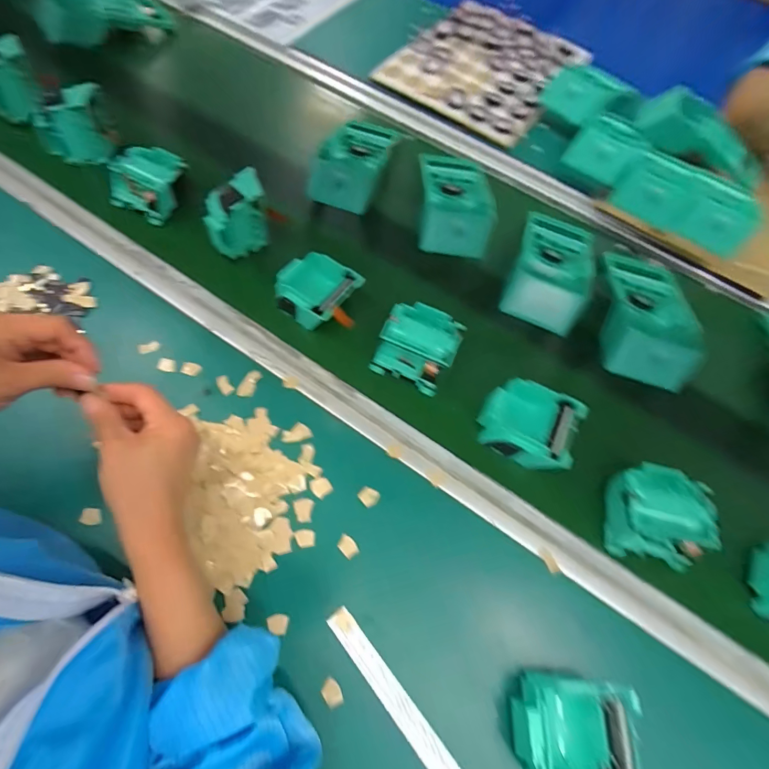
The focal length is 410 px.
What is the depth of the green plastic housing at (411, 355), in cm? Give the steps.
Opposite edges: (434, 308), (402, 379)
Real size: about 8.4 cm
Size in pixels = sqrt((434 - 402)^2 + (379 - 308)^2) = 78 px
Distance = focal length * real size / size in pixels = 410 * 8.4 / 78 = 44.2 cm
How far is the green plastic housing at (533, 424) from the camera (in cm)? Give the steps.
Opposite edges: (477, 418), (572, 457)
Real size: about 10.4 cm
Size in pixels = sqrt((572 - 477)^2 + (457 - 418)^2) = 103 px
Distance = focal length * real size / size in pixels = 410 * 10.4 / 103 = 41.4 cm
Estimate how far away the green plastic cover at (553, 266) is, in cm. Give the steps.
Opposite edges: (571, 224), (536, 326)
Real size: about 12.8 cm
Size in pixels = sqrt((571 - 536)^2 + (326 - 224)^2) = 108 px
Distance = focal length * real size / size in pixels = 410 * 12.8 / 108 = 48.6 cm
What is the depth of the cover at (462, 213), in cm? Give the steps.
Opposite edges: (457, 157), (457, 257)
Real size: about 12.7 cm
Size in pixels = 257 - 157 = 100 px
Distance = focal length * real size / size in pixels = 410 * 12.7 / 100 = 52.1 cm
